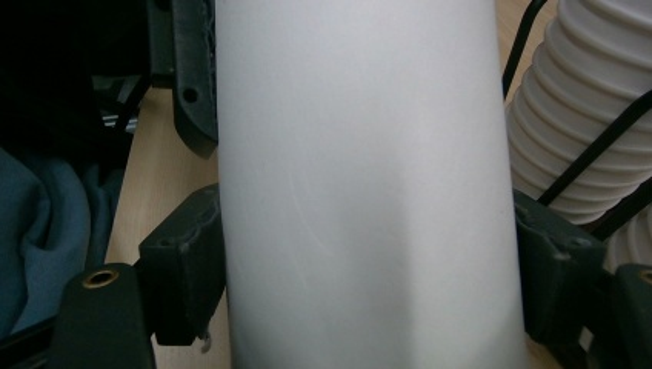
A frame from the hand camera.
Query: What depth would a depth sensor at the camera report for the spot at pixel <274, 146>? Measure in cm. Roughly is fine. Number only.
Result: 7
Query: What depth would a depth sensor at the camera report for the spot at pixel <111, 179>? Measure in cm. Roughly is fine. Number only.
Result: 30
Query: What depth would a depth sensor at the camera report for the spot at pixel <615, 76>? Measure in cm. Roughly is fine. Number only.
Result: 14
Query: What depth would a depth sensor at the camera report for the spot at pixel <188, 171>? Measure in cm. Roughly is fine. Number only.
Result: 27
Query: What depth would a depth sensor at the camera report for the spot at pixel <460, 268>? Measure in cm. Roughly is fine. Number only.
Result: 6
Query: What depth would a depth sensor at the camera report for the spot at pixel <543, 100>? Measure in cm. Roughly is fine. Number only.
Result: 18
